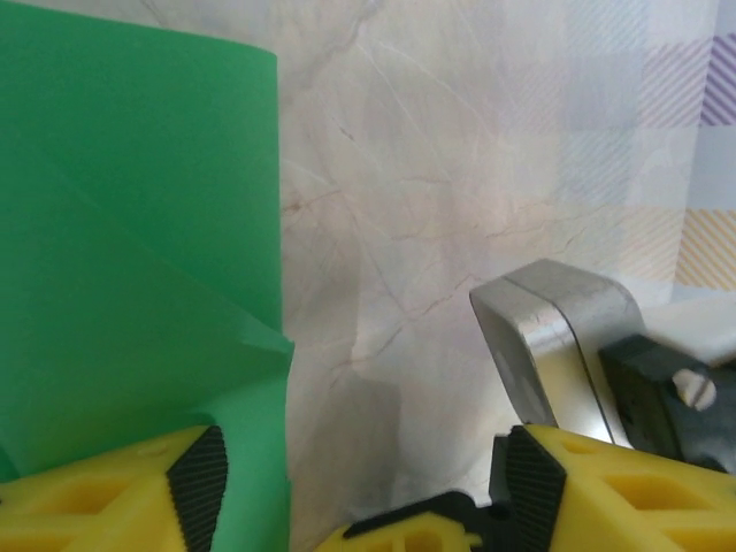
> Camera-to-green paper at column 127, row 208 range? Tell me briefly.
Estimated at 7.5 centimetres.
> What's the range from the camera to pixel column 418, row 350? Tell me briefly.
Depth: 14.8 centimetres.
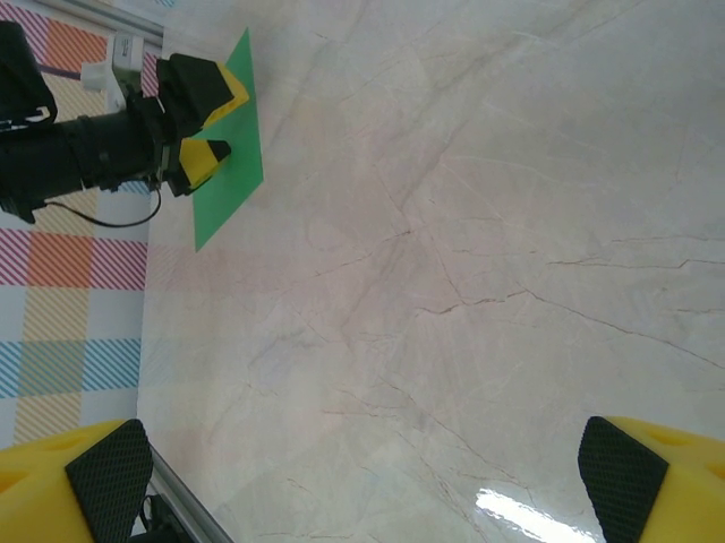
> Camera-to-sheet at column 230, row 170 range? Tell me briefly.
Estimated at 48.6 centimetres.
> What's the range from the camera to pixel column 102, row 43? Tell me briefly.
Depth: 76.3 centimetres.
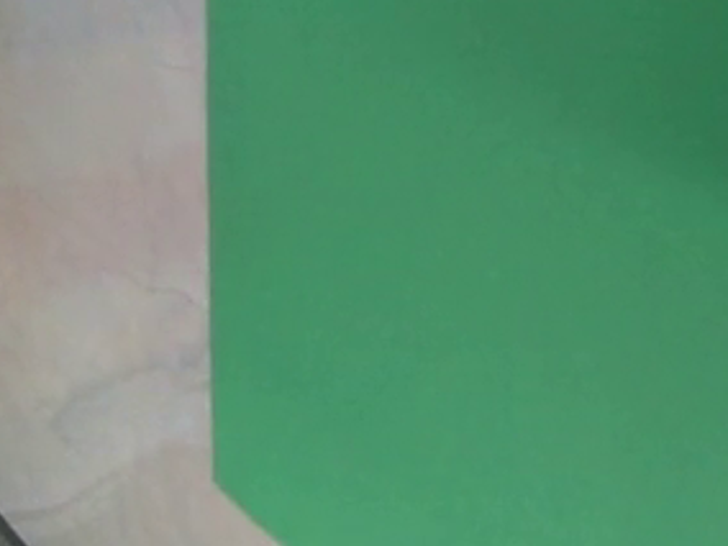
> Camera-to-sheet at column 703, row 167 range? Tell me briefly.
Estimated at 11.2 centimetres.
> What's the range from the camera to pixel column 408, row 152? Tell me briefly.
Depth: 15.1 centimetres.
